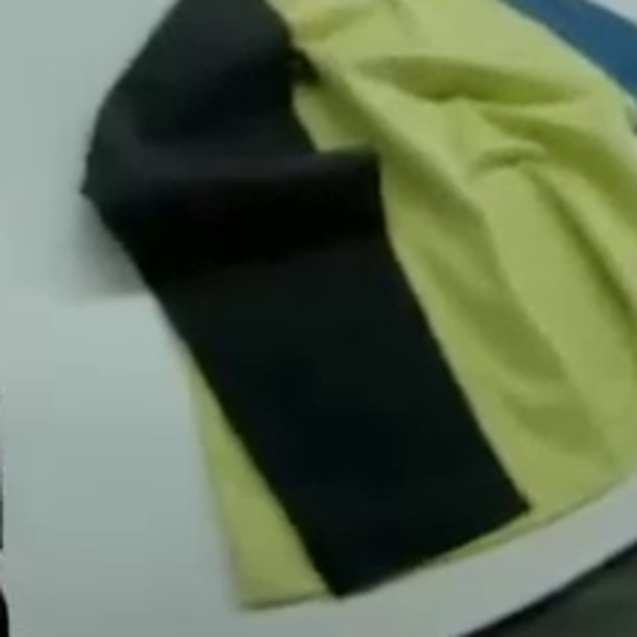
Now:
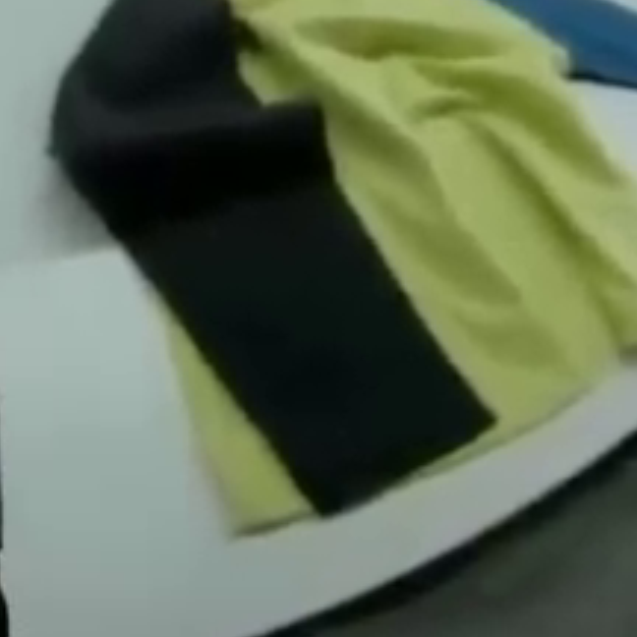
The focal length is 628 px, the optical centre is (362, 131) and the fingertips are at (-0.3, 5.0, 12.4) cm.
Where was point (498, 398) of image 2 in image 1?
[534, 483]
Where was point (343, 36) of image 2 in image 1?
[407, 76]
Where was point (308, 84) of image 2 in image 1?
[366, 128]
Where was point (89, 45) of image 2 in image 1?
[135, 67]
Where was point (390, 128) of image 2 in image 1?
[449, 181]
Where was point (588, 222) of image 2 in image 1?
out of view
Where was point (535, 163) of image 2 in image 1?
[595, 226]
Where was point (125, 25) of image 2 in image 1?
[175, 47]
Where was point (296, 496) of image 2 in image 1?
[310, 574]
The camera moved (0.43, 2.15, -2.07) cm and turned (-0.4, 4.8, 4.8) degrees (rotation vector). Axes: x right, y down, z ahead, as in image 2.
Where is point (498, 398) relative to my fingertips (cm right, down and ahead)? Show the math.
In image 1: (534, 483)
Lens distortion: too large to triangulate
Depth by eye ≈ 25.1 cm
Right of the camera ≈ 5.9 cm
Down from the camera ≈ 11.6 cm
From the fingertips = (right, down, depth) - fingertips = (5.9, 11.6, 25.1) - (-0.3, 5.0, 12.4) = (6.2, 6.6, 12.7) cm
Would closing now pinch that exact spot? no
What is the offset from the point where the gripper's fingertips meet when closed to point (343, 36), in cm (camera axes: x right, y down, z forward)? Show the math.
In image 1: (407, 76)
Lens distortion: small
Without the rotation = (407, 76) rotated by (0.4, -4.8, -4.8) degrees = (349, 70)
Disparity in y = 70 - 36 = 34 px
Pixels from centre = 70 - 131 = -61 px
Depth = (focal length × move down - pixels from centre × move ahead) / disparity = (628 × 2.15 - (-61) × (-2.07)) / 34 = (1350.2 - 126.27) / 34 = 1223.93 / 34 = 36.0 cm
Right of the camera = (x - centre x) × depth / focal length = (343 - 362) × 36.0 / 628 = -1.1 cm
Down from the camera = (y - centre y) × depth / focal length = (36 - 131) × 36.0 / 628 = -5.4 cm
From the fingertips = (right, down, depth) - fingertips = (-1.1, -5.4, 36.0) - (-0.3, 5.0, 12.4) = (-0.8, -10.4, 23.6) cm
Would closing now pinch that exact spot? no
